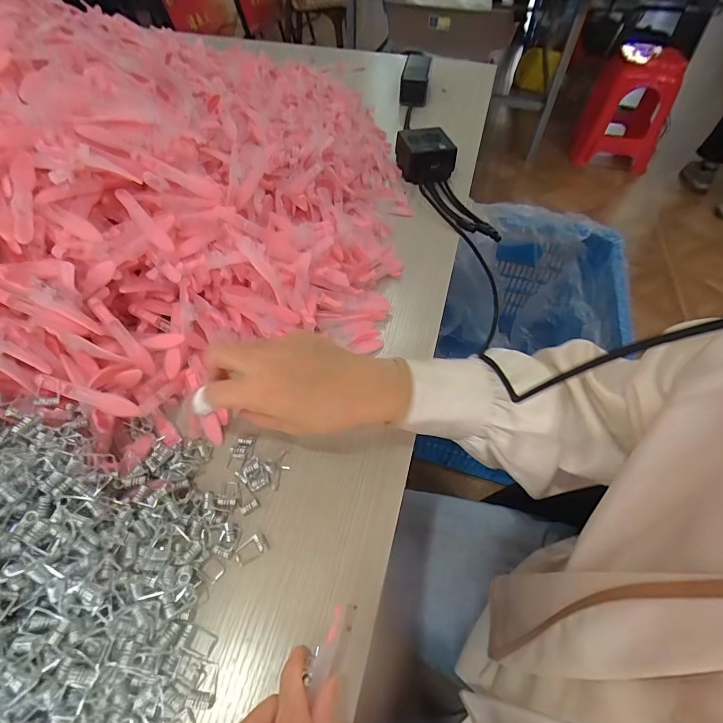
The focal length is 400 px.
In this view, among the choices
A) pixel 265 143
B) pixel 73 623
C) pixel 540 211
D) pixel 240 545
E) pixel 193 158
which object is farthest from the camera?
pixel 540 211

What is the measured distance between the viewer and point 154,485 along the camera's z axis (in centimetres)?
30.9

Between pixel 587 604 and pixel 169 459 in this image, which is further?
pixel 169 459

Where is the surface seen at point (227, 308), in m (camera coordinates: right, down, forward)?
(-0.136, -0.053, 0.403)

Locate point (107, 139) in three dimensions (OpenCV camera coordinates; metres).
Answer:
(-0.228, -0.199, 0.357)

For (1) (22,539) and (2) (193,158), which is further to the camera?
(2) (193,158)

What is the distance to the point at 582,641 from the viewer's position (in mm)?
244

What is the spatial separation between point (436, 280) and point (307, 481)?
44.7 cm

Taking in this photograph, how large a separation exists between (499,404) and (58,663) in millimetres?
327

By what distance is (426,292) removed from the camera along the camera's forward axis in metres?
0.70

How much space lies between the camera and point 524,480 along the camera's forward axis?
1.109 ft

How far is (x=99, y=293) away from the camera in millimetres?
351

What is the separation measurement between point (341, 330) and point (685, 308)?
169.9 cm

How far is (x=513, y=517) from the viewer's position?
0.51m

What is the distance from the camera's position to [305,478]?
0.33 metres

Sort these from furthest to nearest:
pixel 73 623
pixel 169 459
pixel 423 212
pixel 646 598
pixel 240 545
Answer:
pixel 423 212 > pixel 169 459 > pixel 240 545 > pixel 73 623 > pixel 646 598

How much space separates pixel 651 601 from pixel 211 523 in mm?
284

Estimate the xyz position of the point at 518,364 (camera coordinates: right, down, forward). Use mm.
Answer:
(138, 3, 351)

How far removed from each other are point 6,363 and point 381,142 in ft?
1.97

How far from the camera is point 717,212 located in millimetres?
1768

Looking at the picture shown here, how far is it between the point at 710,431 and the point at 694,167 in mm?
2346

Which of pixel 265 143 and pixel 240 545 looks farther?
pixel 265 143

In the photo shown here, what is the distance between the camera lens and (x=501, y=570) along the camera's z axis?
0.45 meters
